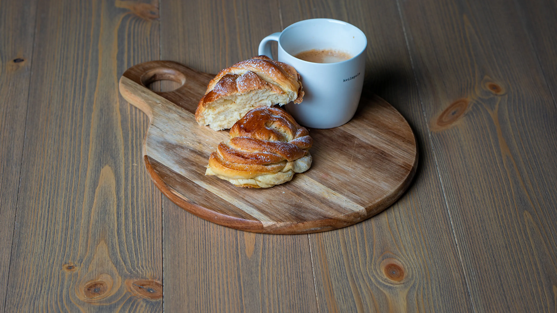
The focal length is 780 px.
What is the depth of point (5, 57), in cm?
88.1
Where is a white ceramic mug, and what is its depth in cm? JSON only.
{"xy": [323, 77], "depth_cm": 72.4}
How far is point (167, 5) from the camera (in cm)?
97.0
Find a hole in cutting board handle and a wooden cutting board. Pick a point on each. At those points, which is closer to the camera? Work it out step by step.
Hole in cutting board handle: at (164, 78), depth ≈ 84.3 cm
Wooden cutting board: at (284, 208), depth ≈ 68.8 cm
Depths: 68.8 < 84.3
Closer: wooden cutting board
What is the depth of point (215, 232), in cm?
69.2
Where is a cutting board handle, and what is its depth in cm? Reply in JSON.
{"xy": [162, 73], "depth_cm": 83.5}
